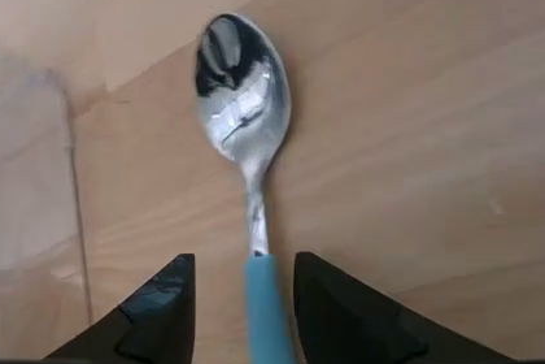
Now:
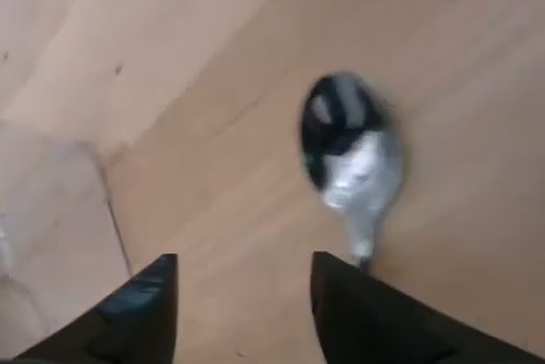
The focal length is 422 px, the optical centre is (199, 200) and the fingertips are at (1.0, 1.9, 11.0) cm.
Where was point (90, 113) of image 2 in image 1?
[70, 38]
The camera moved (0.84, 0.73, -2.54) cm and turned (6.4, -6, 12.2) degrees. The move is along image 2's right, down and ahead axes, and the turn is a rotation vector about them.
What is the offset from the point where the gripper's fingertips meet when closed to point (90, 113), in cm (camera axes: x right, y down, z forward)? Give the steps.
Same point in image 1: (70, 38)
Lens distortion: small
Corrected for the turn = (70, 38) rotated by (-6.4, 6, -12.2) degrees = (96, 118)
Disparity in x = 96 - 90 = 6 px, too small to triangulate
Depth ≈ 21.4 cm
Right of the camera = (x - centre x) × depth / focal length = (90 - 199) × 21.4 / 422 = -5.5 cm
Down from the camera = (y - centre y) × depth / focal length = (113 - 200) × 21.4 / 422 = -4.4 cm
Offset = (right, down, depth) - fingertips = (-5.5, -4.4, 21.4) - (1.0, 1.9, 11.0) = (-6.5, -6.3, 10.4) cm
Between the fingers? no
